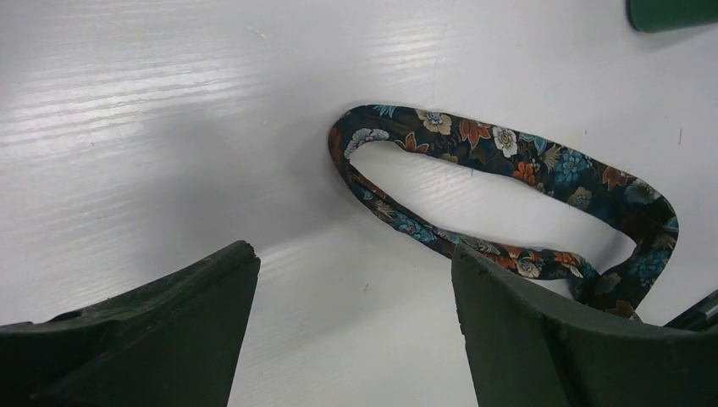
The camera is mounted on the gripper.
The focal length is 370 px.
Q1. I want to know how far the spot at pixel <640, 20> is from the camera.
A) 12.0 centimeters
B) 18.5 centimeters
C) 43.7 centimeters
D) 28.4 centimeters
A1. D

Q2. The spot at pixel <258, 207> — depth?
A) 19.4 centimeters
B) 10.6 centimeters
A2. A

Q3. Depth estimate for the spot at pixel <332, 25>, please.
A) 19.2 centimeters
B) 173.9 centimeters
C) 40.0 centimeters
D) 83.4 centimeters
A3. A

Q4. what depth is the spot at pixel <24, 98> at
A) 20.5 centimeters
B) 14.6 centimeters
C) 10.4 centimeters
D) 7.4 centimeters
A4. B

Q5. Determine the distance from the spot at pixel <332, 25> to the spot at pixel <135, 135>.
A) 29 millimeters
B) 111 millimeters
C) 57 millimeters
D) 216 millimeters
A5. B

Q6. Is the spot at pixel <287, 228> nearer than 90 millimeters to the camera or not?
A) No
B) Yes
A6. A

